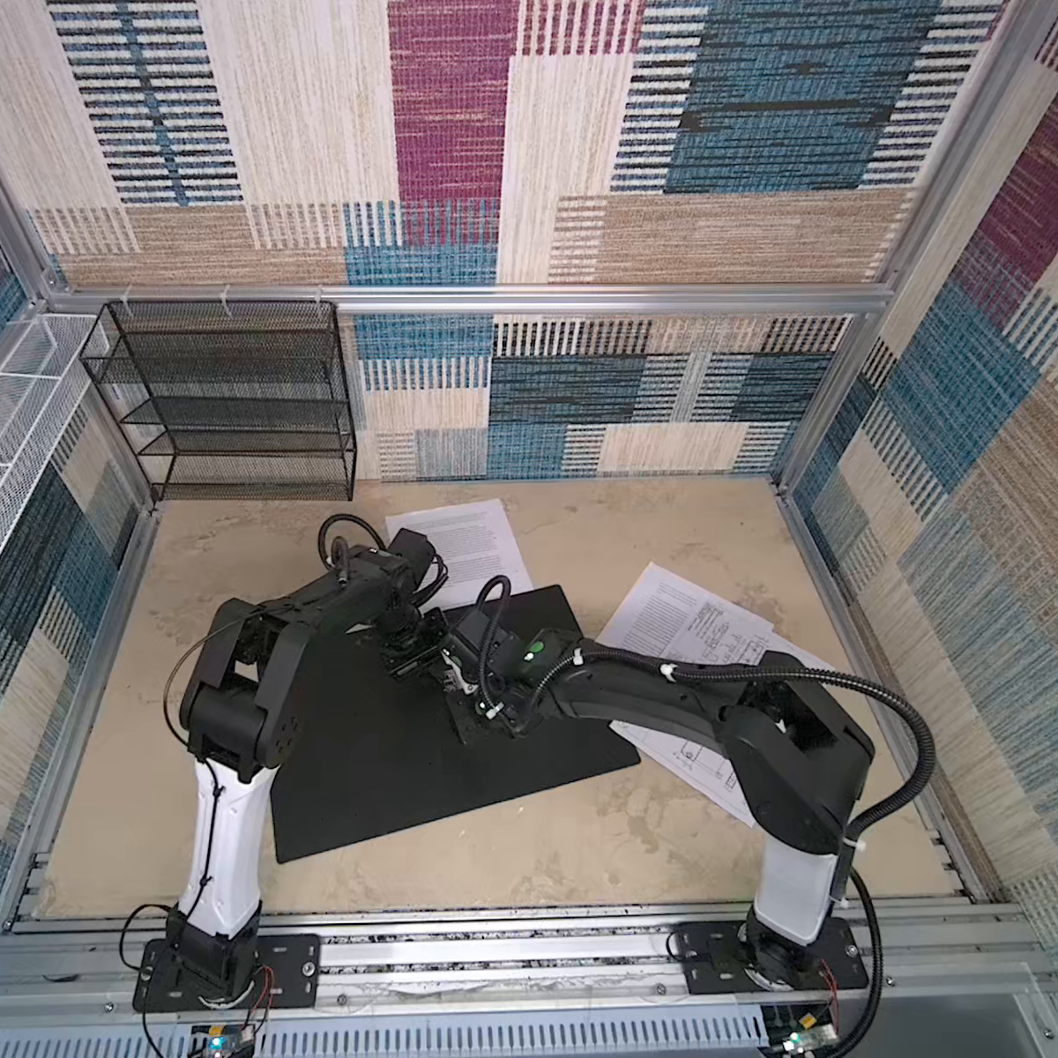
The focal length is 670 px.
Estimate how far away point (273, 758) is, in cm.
57.0
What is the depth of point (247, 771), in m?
0.564
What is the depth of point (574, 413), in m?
1.168
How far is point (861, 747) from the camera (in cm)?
51.4
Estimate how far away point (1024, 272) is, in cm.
75.3
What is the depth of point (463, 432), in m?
1.194
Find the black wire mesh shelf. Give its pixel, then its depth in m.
(215, 400), 1.126 m
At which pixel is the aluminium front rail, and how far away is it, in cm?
(928, 964), 75.2 cm
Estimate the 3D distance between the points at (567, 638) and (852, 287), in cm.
73.1
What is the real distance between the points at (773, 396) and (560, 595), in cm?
51.1
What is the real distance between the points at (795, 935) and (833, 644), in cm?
52.6
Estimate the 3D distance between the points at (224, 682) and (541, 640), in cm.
30.8
